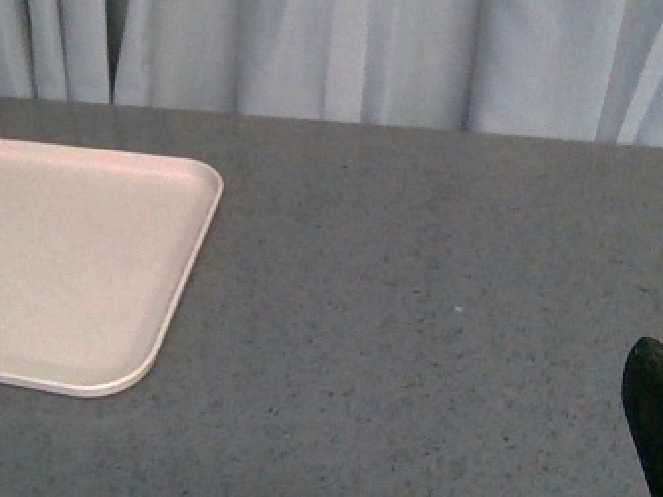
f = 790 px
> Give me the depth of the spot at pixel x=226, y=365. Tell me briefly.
Somewhere near 42.8 centimeters.
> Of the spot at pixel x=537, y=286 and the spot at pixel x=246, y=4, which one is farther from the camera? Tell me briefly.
The spot at pixel x=246, y=4 is farther.
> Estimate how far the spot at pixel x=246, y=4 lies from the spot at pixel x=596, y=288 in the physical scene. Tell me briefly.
The distance is about 32.3 centimeters.
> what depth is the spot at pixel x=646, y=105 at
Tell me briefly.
Maybe 62.0 centimeters.
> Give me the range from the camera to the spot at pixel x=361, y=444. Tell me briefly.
The camera is 39.3 centimeters from the spot at pixel x=361, y=444.
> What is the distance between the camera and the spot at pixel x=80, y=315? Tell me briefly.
It's roughly 45.0 centimeters from the lens.
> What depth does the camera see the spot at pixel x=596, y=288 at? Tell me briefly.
It's about 50.5 centimeters away.
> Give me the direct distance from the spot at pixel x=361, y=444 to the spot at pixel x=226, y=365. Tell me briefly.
8.4 centimeters
